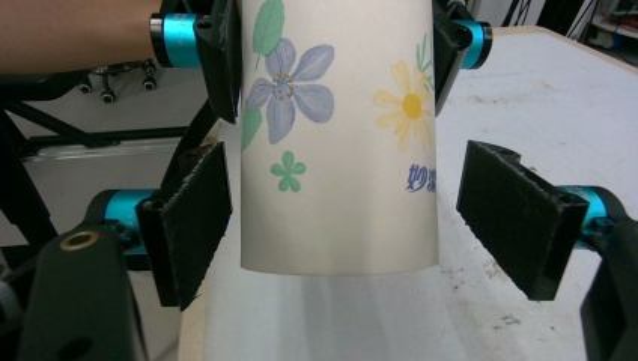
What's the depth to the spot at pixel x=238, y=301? The spot at pixel x=238, y=301 lies at roughly 188 millimeters from the camera.
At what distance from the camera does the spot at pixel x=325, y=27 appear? The depth of the spot at pixel x=325, y=27 is 77 millimeters.
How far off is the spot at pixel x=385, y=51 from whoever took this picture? The spot at pixel x=385, y=51 appears at a camera distance of 79 millimeters.
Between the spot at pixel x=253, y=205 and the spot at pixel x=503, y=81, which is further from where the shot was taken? Depth comparison of the spot at pixel x=503, y=81 and the spot at pixel x=253, y=205: the farther is the spot at pixel x=503, y=81.
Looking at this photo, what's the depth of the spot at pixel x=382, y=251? The spot at pixel x=382, y=251 appears at a camera distance of 76 millimeters.
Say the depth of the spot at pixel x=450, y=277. Seen from the camera, the spot at pixel x=450, y=277 lies at a depth of 197 millimeters.
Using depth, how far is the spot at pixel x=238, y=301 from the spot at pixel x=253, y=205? Between the spot at pixel x=238, y=301 and the spot at pixel x=253, y=205, the distance is 124 millimeters.
